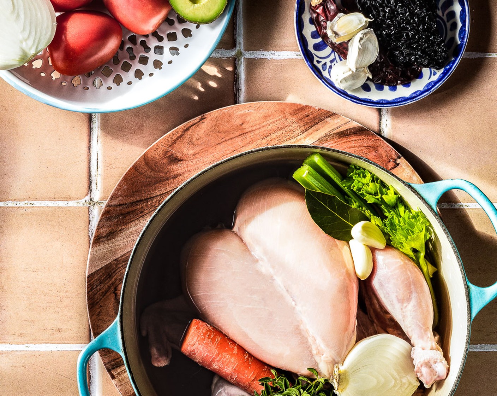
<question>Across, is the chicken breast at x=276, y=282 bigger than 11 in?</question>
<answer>no</answer>
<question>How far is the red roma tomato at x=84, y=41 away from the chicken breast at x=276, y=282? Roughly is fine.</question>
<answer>11 in</answer>
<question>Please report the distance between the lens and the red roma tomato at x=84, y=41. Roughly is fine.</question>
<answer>22 in</answer>
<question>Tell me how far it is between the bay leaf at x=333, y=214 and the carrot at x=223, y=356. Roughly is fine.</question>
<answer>7 in</answer>
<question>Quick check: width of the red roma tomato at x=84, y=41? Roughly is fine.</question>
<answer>2 in</answer>
